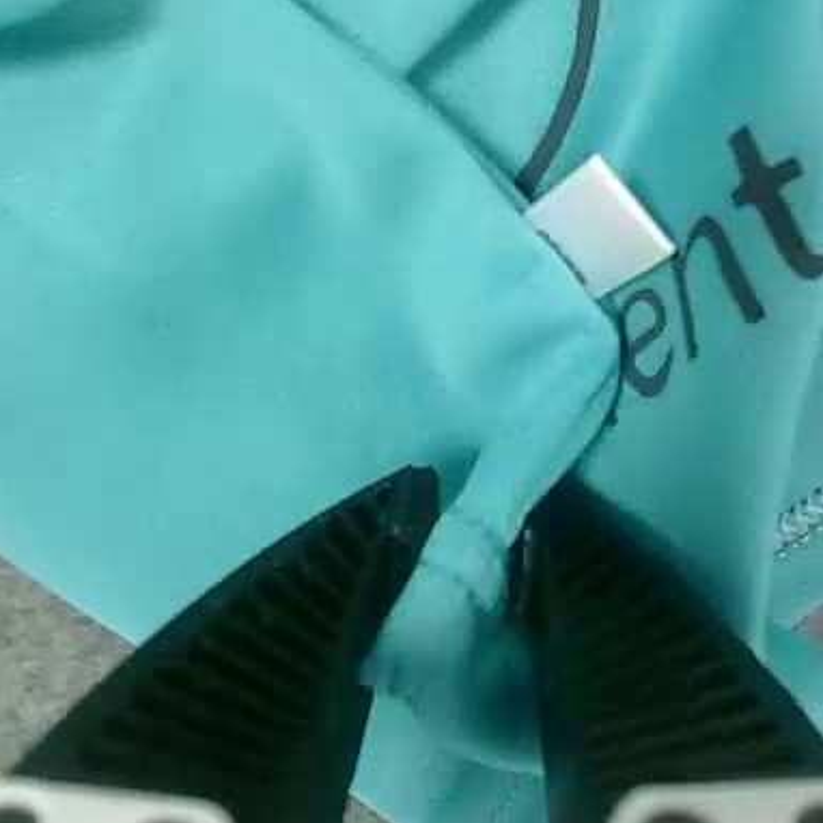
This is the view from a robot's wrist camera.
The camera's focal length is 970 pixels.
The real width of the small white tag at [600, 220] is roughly 15 mm.
